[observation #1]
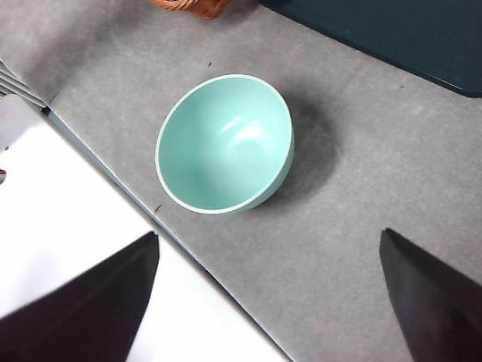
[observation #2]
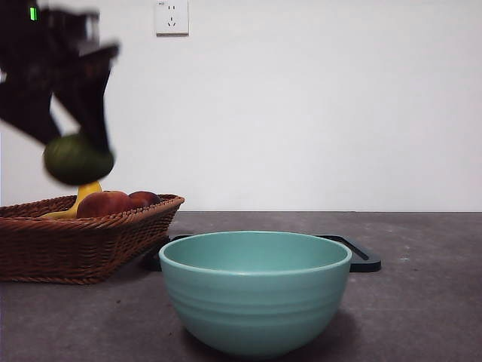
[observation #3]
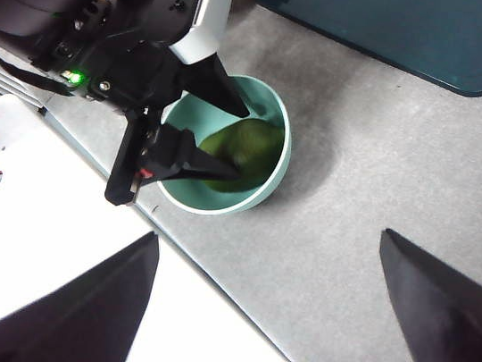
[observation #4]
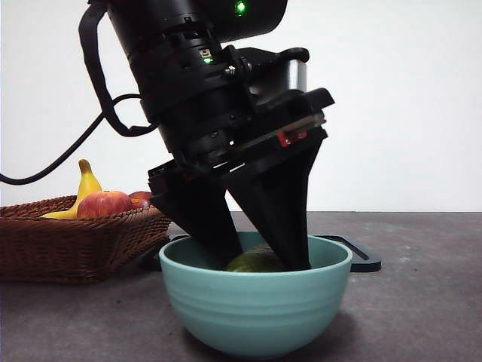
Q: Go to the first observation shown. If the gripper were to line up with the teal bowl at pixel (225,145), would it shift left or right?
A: left
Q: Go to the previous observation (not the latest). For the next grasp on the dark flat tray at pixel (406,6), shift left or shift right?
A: right
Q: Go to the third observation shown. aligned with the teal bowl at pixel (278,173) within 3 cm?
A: no
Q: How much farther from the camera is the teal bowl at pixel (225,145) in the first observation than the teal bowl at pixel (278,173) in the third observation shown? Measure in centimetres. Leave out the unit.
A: 8.2
